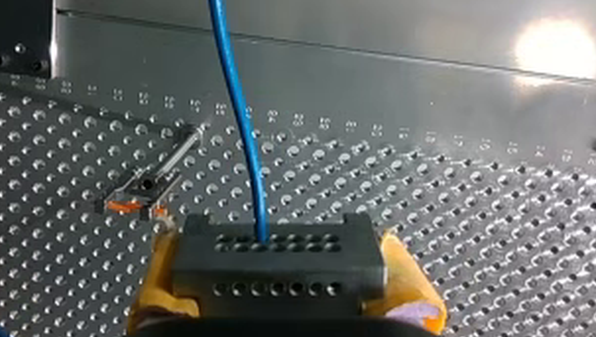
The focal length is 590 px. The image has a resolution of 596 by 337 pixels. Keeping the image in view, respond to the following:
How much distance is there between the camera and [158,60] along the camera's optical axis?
44.0 centimetres

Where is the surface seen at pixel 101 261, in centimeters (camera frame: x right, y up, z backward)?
(-16.4, -7.7, -48.8)

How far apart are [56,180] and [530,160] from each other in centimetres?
36.8

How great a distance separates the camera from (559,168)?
0.454 meters

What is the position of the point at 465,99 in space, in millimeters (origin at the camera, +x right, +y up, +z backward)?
(122, 50, -441)

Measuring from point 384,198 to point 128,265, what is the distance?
21.7cm

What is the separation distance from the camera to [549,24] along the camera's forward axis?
425 mm

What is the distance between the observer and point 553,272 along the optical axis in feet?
1.568

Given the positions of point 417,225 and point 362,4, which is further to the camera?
point 417,225

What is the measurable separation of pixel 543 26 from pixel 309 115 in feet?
0.571

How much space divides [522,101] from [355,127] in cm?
12.1

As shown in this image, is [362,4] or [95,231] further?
[95,231]

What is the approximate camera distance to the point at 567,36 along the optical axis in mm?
427

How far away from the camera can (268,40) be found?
43.6 cm

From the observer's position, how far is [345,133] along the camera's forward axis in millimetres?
451

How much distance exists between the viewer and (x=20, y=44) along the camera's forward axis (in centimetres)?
43.5
